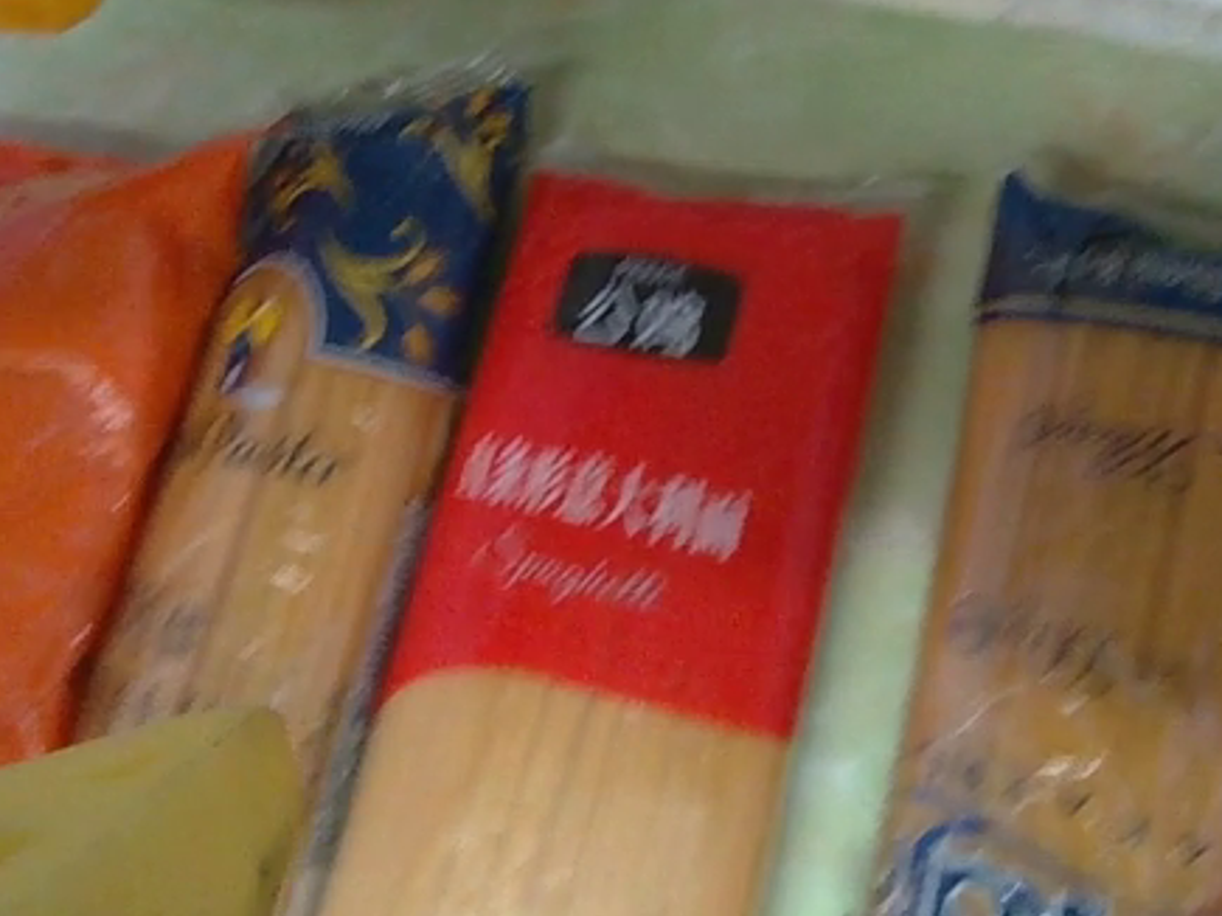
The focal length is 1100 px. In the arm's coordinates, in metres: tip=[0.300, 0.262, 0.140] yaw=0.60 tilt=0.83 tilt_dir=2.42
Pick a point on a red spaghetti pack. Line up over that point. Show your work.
Red spaghetti pack: pixel (599, 664)
Spot straight below the gripper: (940, 739)
Gap right in the picture: about -0.061 m
Gap up in the picture: about 0.014 m
Picture right, in the arm's axes = (cos(yaw), sin(yaw)) = (cos(0.60), sin(0.60)) = (0.825, 0.565)
Picture up, in the arm's axes = (-sin(yaw), cos(yaw)) = (-0.565, 0.825)
Move = gap right * picture right + gap up * picture up = -0.061 * (0.825, 0.565) + 0.014 * (-0.565, 0.825) = (-0.058, -0.023) m
New position = tip + move = (0.300, 0.262) + (-0.058, -0.023) = (0.242, 0.239) m
Length of the move = sqrt((-0.058)^2 + (-0.023)^2) = 0.062 m
Lined up to begin with (within 0.02 m)? 0.062 >= 0.02, so no
